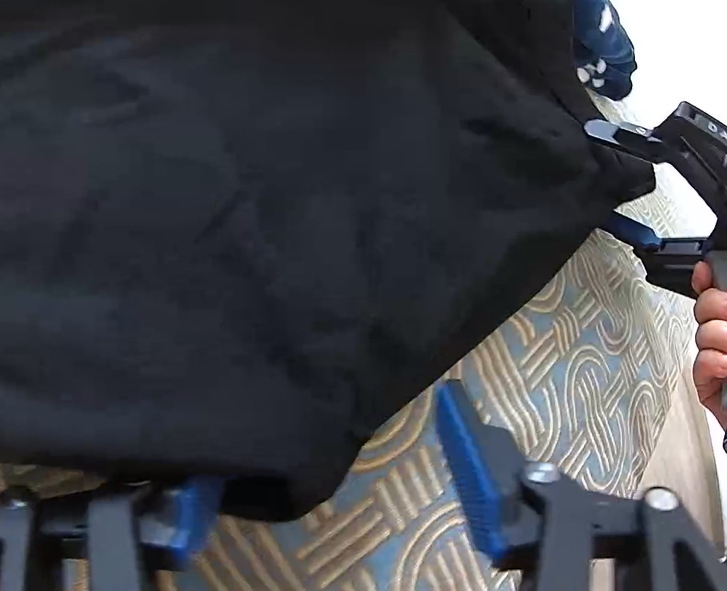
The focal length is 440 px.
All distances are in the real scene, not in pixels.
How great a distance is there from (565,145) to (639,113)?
17.59 inches

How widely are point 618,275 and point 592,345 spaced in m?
0.09

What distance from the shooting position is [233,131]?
131 millimetres

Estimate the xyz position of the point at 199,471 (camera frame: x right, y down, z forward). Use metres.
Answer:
(-0.035, 0.038, 0.083)

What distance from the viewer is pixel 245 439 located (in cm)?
9.5

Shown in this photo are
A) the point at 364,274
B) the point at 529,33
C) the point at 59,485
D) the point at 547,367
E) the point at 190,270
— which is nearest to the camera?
the point at 59,485

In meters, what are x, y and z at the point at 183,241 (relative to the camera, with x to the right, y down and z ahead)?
(-0.050, -0.015, 0.113)

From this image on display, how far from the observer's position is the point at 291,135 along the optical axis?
144mm

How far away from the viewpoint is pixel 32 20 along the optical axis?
0.318 ft

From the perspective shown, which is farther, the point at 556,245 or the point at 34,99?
the point at 556,245

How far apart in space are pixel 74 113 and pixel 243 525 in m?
0.13

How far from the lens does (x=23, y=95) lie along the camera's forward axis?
0.09m

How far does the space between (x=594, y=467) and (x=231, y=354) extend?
0.663ft

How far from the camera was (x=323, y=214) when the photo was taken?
0.456 ft

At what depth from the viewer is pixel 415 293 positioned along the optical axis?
15.4 centimetres

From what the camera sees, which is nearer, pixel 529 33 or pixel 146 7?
pixel 146 7

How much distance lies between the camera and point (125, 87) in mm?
114

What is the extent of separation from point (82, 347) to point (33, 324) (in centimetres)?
1.4

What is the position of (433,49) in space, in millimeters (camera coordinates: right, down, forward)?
(40, -132, 207)

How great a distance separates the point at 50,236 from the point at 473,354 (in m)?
0.16

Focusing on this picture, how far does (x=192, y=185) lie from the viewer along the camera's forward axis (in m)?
0.12

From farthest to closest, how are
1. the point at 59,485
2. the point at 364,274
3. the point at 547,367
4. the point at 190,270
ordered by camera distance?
1. the point at 547,367
2. the point at 364,274
3. the point at 190,270
4. the point at 59,485
